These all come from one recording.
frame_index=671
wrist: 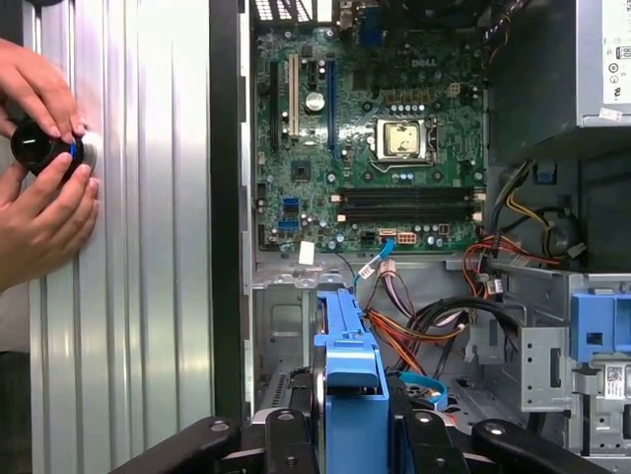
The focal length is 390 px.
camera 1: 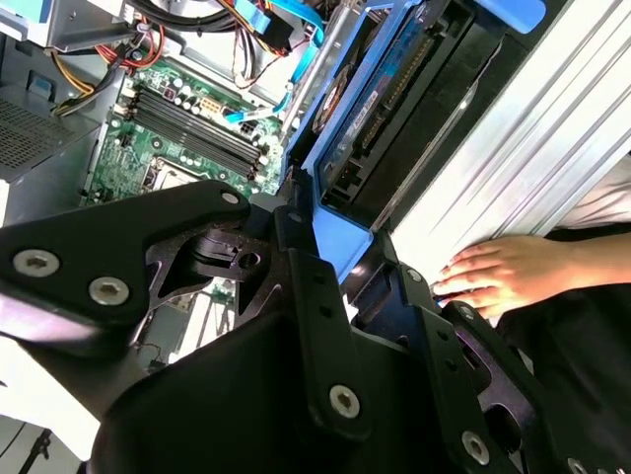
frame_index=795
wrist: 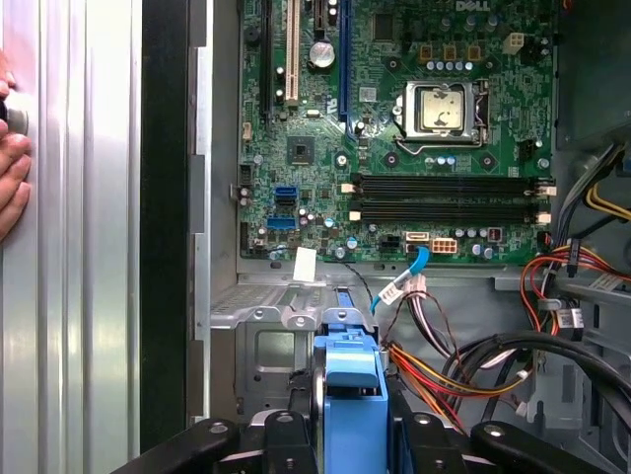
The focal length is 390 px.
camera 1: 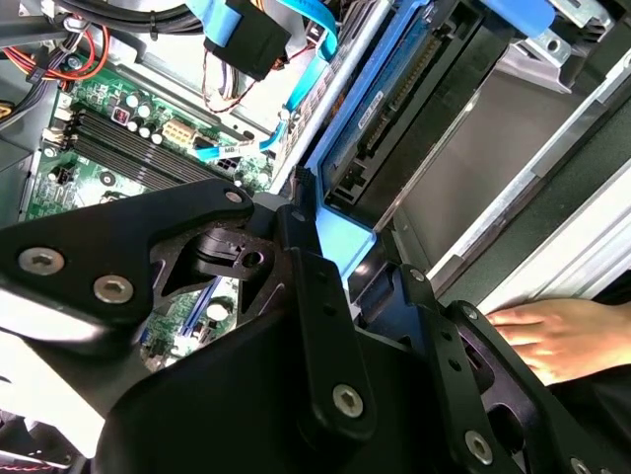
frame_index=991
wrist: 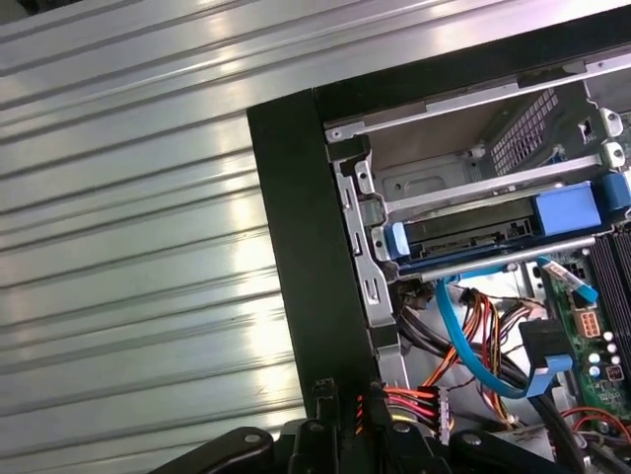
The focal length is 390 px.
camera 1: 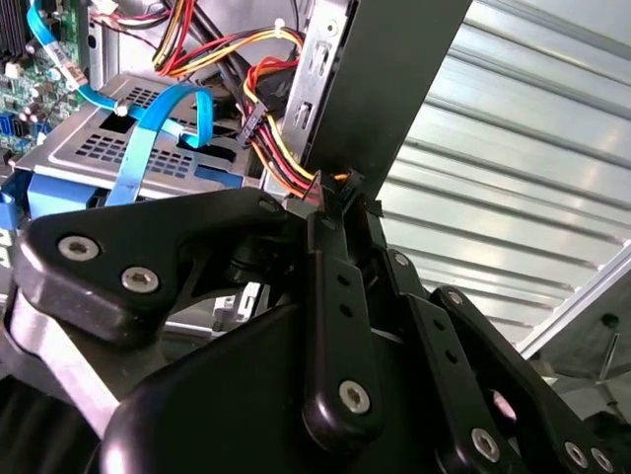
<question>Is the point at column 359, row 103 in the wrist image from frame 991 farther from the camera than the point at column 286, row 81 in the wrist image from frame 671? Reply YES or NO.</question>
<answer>NO</answer>
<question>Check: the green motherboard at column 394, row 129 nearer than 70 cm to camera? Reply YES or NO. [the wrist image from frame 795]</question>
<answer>YES</answer>
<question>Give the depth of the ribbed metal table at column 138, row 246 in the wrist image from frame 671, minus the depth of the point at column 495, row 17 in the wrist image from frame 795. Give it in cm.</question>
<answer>14.7 cm</answer>
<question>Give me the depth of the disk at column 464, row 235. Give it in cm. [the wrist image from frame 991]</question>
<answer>around 19.6 cm</answer>
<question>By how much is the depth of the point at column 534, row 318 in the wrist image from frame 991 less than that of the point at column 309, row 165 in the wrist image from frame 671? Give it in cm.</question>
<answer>10.6 cm</answer>
